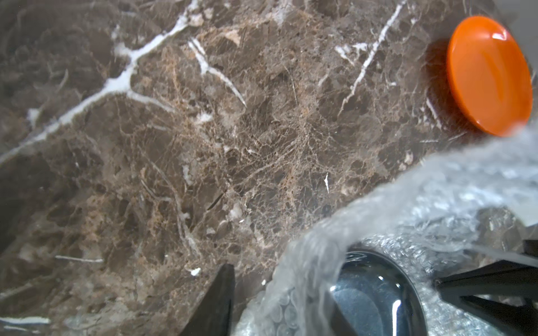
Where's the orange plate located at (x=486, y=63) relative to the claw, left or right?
right

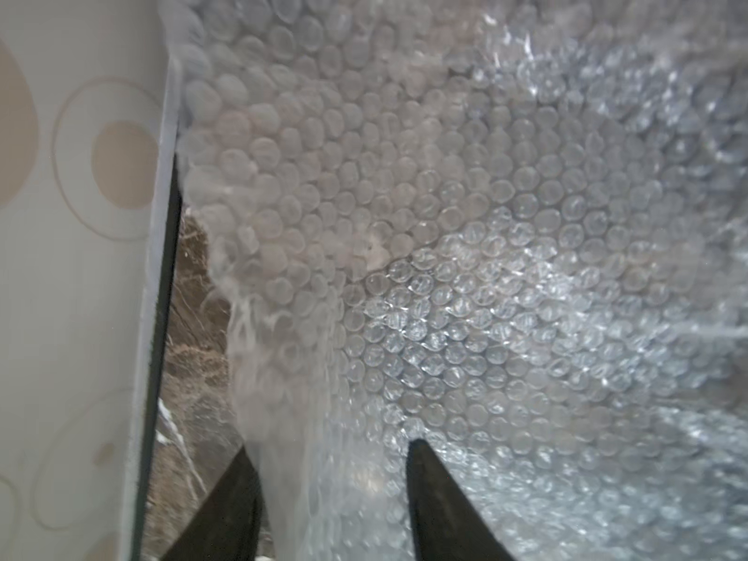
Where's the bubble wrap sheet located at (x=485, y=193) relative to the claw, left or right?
right

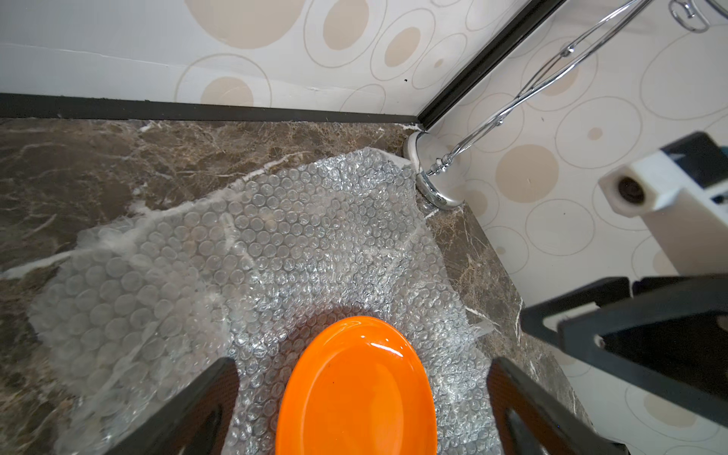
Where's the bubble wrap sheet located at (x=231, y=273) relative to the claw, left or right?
left

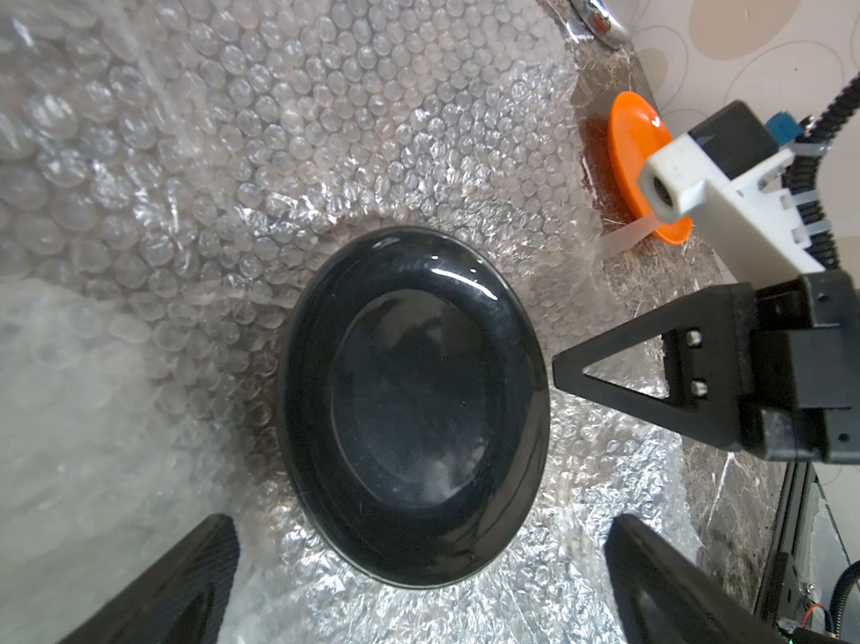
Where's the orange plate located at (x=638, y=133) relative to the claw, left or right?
right

